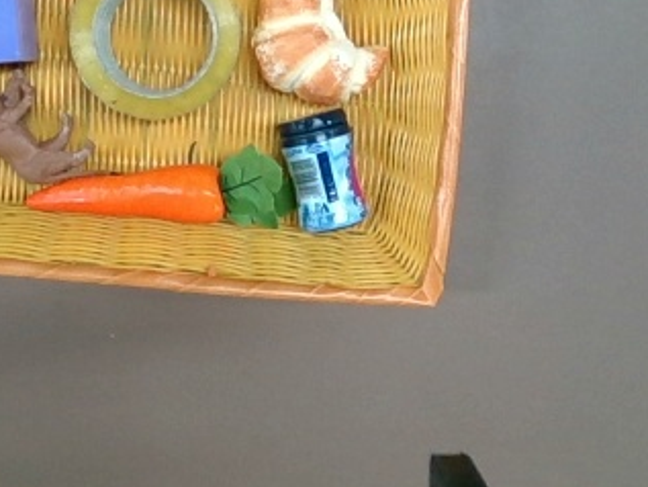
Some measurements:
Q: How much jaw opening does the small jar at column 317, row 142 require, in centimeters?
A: 4cm
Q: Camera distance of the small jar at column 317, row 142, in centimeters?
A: 53cm
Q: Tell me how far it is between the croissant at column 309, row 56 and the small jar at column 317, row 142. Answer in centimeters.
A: 6cm
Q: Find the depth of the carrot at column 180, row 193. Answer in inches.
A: 21in
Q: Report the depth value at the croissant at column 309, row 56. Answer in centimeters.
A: 52cm
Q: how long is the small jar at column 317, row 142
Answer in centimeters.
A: 8cm
